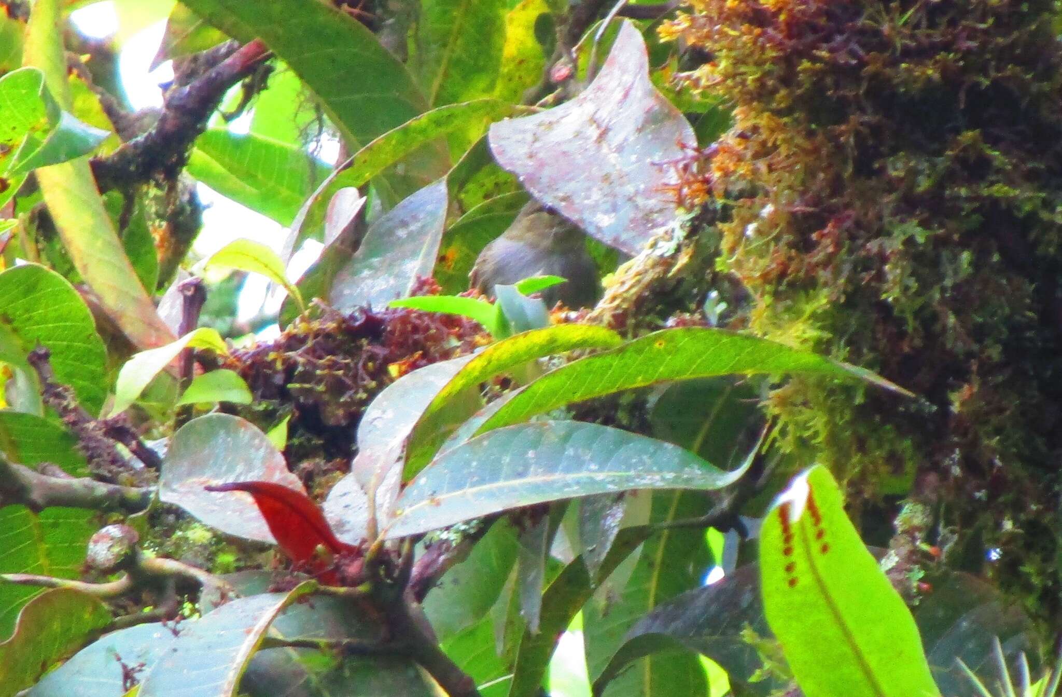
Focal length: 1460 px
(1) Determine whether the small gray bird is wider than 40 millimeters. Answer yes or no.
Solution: Yes
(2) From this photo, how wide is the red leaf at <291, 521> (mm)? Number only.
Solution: 22
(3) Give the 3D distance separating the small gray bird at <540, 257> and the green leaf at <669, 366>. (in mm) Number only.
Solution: 188
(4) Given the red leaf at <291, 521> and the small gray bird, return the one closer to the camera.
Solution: red leaf
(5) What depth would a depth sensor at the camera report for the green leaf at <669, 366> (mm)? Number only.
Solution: 553
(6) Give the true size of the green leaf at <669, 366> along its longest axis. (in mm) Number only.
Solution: 160
